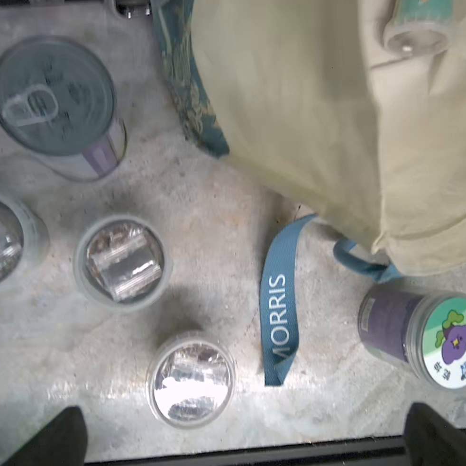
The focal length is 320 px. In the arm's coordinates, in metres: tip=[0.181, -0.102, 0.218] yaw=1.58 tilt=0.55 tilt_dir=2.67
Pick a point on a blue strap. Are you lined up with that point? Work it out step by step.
Blue strap: at (280, 307)
Going straight down, the gripper lands at: (184, 295)
Offset right in the picture: about 0.097 m
Offset up in the picture: about -0.016 m
Picture right, in the arm's axes = (cos(yaw), sin(yaw)) = (cos(1.58), sin(1.58)) = (-0.009, 1.000)
Picture up, in the arm's axes = (-sin(yaw), cos(yaw)) = (-1.000, -0.009)
Move = offset right * picture right + offset up * picture up = 0.097 * (-0.009, 1.000) + (-0.016) * (-1.000, -0.009) = (0.015, 0.097) m
Target = tip + move = (0.181, -0.102) + (0.015, 0.097) = (0.196, -0.005) m
Distance to move = sqrt(0.015^2 + 0.097^2) = 0.098 m
Lined up (within 0.02 m)? 0.098 >= 0.02, so no
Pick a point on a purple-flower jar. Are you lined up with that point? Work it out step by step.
Purple-flower jar: at (451, 332)
Going straight down, the gripper lands at: (184, 295)
Offset right in the picture: about 0.224 m
Offset up in the picture: about -0.028 m
Picture right, in the arm's axes = (cos(yaw), sin(yaw)) = (cos(1.58), sin(1.58)) = (-0.009, 1.000)
Picture up, in the arm's axes = (-sin(yaw), cos(yaw)) = (-1.000, -0.009)
Move = offset right * picture right + offset up * picture up = 0.224 * (-0.009, 1.000) + (-0.028) * (-1.000, -0.009) = (0.026, 0.224) m
Target = tip + move = (0.181, -0.102) + (0.026, 0.224) = (0.207, 0.122) m
Distance to move = sqrt(0.026^2 + 0.224^2) = 0.226 m
Lined up (within 0.02 m)? 0.226 >= 0.02, so no
